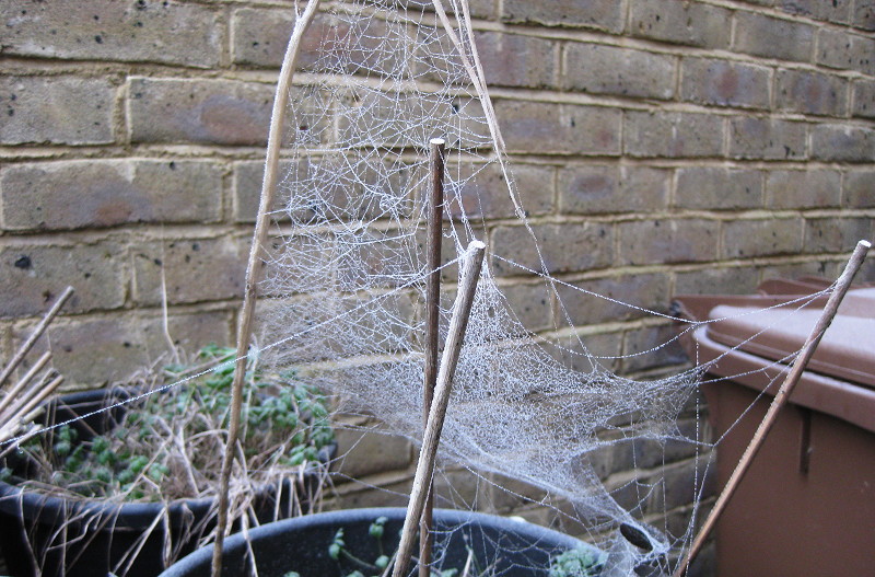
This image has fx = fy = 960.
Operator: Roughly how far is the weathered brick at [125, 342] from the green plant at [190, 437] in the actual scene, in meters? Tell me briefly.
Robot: The distance is about 0.135 metres.
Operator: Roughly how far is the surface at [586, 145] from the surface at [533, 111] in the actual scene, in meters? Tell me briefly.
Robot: The distance is about 0.086 metres.
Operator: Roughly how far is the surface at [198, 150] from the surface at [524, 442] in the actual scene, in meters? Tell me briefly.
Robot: The distance is about 0.415 metres.
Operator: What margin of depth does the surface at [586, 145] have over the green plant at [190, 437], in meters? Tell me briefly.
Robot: Roughly 0.282 metres.
